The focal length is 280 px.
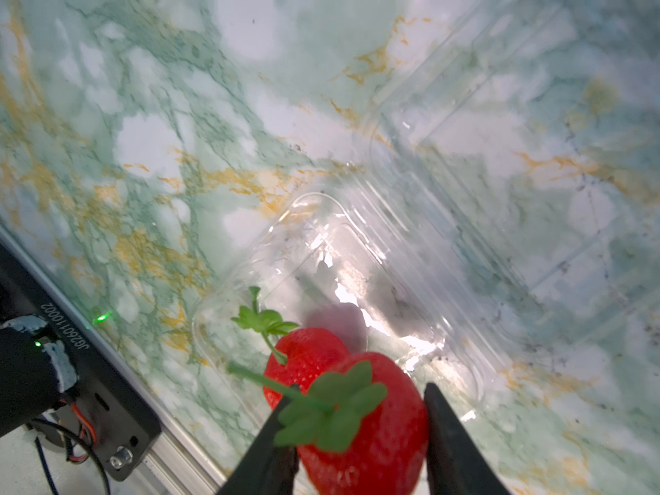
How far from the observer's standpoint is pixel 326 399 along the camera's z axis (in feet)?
0.238

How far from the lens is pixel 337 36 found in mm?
115

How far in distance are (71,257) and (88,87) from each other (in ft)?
0.349

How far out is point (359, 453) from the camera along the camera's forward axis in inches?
2.53

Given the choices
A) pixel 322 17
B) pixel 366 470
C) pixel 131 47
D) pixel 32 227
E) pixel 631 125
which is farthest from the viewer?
pixel 32 227

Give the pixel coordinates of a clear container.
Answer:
(326, 258)

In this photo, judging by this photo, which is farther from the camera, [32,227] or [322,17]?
[32,227]

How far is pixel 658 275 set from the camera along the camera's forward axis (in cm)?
9.1

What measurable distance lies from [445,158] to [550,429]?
119 mm

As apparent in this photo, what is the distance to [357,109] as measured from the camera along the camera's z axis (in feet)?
0.385

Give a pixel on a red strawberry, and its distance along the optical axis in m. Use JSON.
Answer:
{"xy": [364, 425], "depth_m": 0.066}

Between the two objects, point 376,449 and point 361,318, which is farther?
point 361,318

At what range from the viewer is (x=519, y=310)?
0.110 m

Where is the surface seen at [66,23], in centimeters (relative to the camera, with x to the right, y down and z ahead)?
(-14.8, -11.8, 16.8)

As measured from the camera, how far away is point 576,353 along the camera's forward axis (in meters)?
0.105

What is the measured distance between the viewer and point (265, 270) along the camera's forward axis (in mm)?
149

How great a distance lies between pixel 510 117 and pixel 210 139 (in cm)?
13.7

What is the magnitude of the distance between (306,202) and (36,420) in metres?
0.266

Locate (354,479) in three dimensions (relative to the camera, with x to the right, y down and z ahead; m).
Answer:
(0.006, 0.049, 0.064)
